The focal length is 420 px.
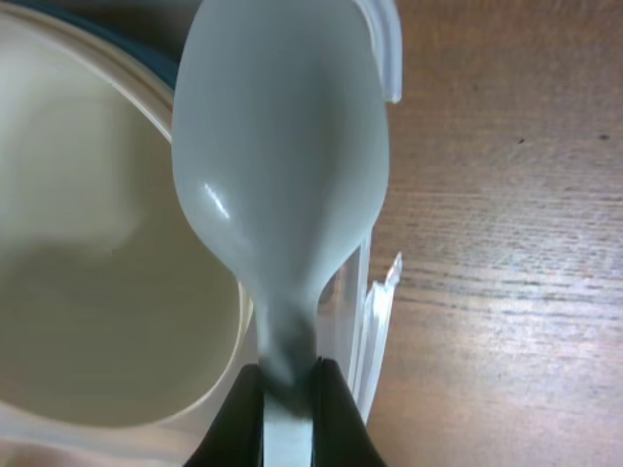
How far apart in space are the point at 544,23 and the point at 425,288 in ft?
0.437

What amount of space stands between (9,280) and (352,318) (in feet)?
0.602

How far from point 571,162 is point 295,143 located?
167 mm

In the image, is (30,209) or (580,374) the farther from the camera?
(580,374)

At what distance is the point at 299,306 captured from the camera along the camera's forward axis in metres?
0.086

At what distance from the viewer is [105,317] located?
20.0 centimetres

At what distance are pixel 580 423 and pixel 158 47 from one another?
1.053 feet

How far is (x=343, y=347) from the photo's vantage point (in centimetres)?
25.9

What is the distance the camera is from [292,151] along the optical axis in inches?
3.08

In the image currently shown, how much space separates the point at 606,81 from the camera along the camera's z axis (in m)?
0.179

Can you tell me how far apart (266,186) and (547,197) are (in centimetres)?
17.3

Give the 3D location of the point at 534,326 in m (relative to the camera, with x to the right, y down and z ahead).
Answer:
(0.121, 0.051, 0.242)

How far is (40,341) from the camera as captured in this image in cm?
19.1

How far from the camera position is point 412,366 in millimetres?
266

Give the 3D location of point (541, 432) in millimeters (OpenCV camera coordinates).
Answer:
(146, 127, 281)

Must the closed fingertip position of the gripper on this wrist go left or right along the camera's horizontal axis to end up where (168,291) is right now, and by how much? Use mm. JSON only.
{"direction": "left", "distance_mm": 61}

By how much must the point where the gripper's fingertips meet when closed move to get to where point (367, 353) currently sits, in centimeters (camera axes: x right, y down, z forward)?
(4.3, 4.0, 17.1)

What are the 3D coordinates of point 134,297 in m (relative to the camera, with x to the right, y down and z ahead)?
(-0.088, 0.032, 0.201)

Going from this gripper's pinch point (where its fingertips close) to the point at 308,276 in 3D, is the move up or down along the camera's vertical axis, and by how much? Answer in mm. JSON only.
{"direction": "up", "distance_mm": 26}

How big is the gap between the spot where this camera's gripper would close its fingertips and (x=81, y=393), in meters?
0.138

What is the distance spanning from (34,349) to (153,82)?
0.503ft

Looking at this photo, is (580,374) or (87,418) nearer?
(87,418)

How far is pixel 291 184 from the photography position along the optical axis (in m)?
0.079

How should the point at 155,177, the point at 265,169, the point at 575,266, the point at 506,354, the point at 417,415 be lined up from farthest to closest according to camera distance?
the point at 417,415 → the point at 506,354 → the point at 575,266 → the point at 155,177 → the point at 265,169

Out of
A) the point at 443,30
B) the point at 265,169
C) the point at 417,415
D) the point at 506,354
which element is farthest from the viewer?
the point at 417,415

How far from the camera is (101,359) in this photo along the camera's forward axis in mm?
191

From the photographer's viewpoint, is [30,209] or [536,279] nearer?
[30,209]
